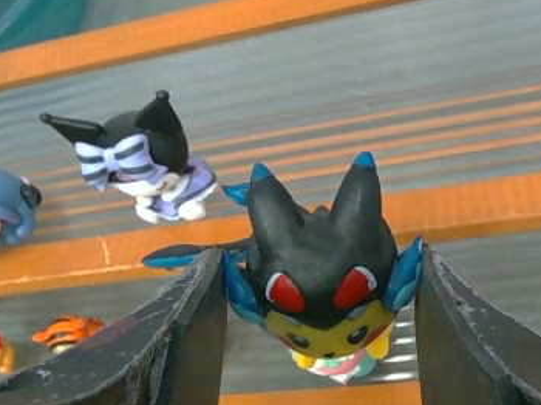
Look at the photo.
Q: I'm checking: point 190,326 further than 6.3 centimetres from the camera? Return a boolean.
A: True
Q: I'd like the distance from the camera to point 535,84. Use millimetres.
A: 377 millimetres
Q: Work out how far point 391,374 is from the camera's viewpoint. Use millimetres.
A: 340 millimetres
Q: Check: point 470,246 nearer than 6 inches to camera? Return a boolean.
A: False
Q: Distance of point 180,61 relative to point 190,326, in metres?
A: 0.24 metres
